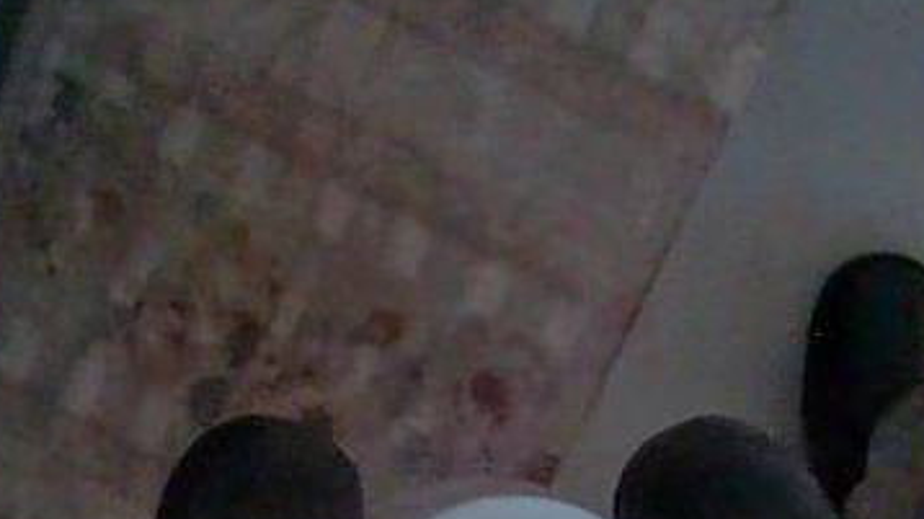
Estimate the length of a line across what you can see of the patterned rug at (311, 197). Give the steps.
Actual size ≈ 40.1 cm
Endpoints: (29, 101), (635, 308)
Apparent size = sqrt((635 - 29)^2 + (308 - 101)^2) = 640 px
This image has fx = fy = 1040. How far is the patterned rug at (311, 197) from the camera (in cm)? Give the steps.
Distance = focal length * actual size / apparent size = 1040 * 40.1 / 640 = 65.2 cm
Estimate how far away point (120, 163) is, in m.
0.654
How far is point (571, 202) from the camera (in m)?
0.612
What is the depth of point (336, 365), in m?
0.656
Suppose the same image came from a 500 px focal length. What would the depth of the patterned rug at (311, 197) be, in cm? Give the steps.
Distance = focal length * actual size / apparent size = 500 * 40.1 / 640 = 31.3 cm
